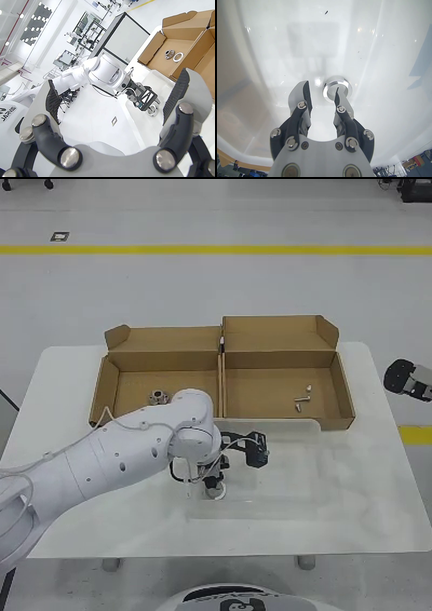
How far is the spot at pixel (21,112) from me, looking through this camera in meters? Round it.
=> Maybe 0.45 meters.
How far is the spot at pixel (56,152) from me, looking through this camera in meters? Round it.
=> Maybe 0.07 meters.
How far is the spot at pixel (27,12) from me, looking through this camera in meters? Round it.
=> Maybe 4.97 meters.
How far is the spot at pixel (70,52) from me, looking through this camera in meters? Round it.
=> Maybe 5.60 meters.
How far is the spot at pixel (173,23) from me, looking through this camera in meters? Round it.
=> Maybe 0.67 meters.
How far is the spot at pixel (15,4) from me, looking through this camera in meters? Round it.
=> Maybe 4.39 meters.
